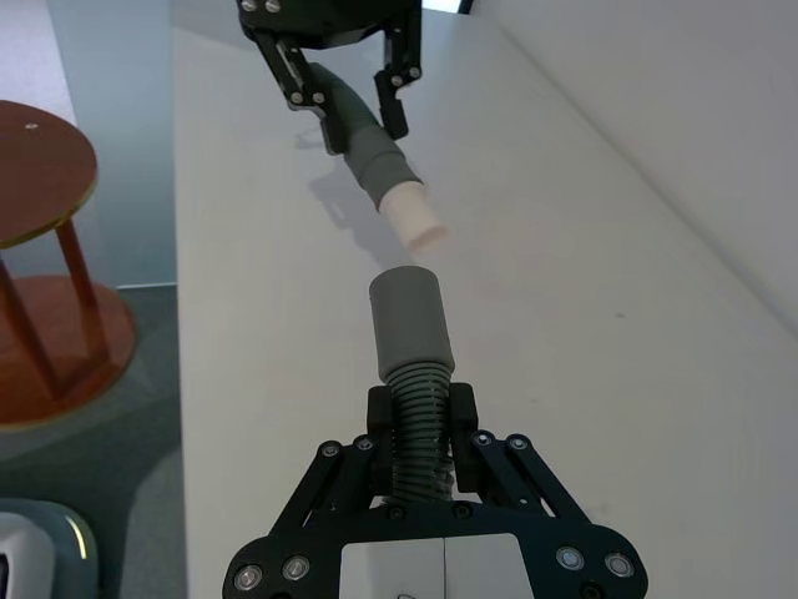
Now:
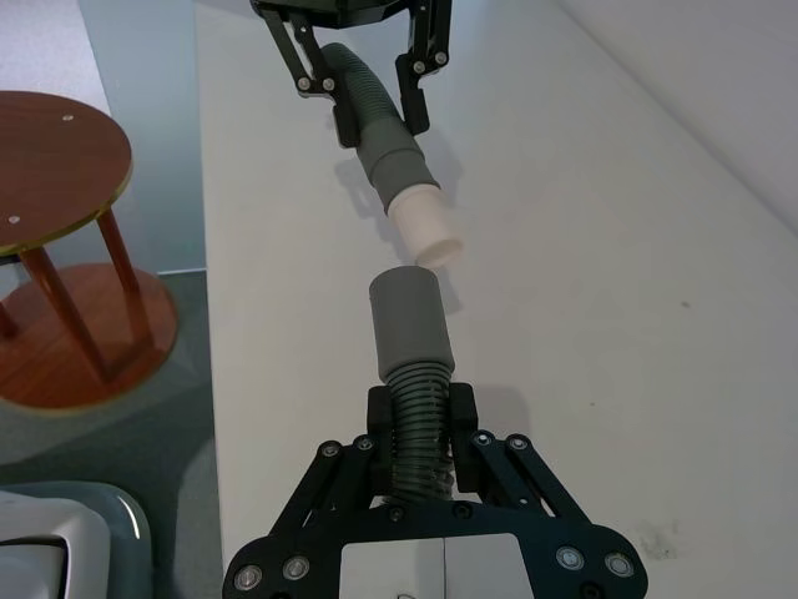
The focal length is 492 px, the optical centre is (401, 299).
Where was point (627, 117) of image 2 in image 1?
[575, 148]
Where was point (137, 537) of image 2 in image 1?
[83, 556]
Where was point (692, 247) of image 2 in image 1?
[628, 264]
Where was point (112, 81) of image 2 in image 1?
[80, 93]
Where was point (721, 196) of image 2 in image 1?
[655, 221]
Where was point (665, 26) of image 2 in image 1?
[608, 69]
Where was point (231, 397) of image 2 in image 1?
[198, 385]
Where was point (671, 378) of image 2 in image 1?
[606, 378]
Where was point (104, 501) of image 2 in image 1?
[49, 518]
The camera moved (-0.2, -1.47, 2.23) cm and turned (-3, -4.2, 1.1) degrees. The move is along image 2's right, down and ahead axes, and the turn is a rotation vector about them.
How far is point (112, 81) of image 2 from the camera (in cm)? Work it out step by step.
Match in image 1: (80, 93)
Lens distortion: small
Without the rotation = (80, 93) rotated by (3, 4.2, -1.1) degrees = (119, 78)
Shift in x = 119 - 112 = 7 px, too small to triangulate
Estimated depth ≈ 86.5 cm
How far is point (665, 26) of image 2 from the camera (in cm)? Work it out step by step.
Match in image 1: (608, 69)
Lens distortion: small
Without the rotation = (608, 69) rotated by (3, 4.2, -1.1) degrees = (653, 23)
Shift in x = 653 - 665 = -12 px
Pixels from centre = 653 - 401 = 252 px
Depth = (focal length · move right - pixels from centre · move ahead) / shift = (492 · (-0.2) - 252 · 2.23) / (-12) = (-98.4 - 561.96) / (-12) = -660.36 / (-12) = 55.0 cm
